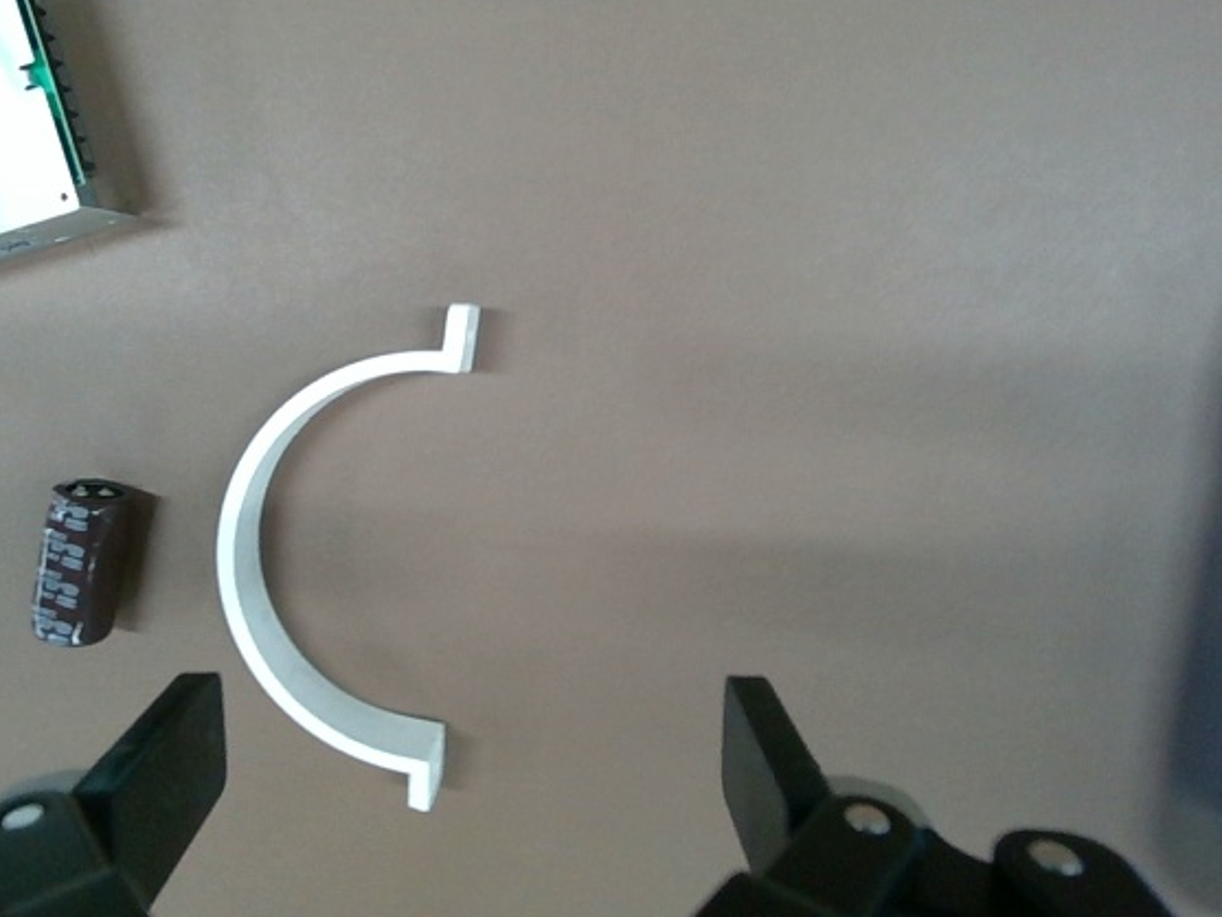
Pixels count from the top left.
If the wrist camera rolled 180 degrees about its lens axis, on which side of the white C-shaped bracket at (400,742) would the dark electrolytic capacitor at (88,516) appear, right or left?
Right.
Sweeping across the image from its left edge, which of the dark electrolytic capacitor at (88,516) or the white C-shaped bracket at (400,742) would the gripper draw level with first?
The dark electrolytic capacitor.
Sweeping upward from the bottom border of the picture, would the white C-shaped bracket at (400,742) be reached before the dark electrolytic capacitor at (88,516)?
Yes.
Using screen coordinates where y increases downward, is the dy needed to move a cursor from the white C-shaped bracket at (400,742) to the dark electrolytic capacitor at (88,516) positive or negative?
Negative.
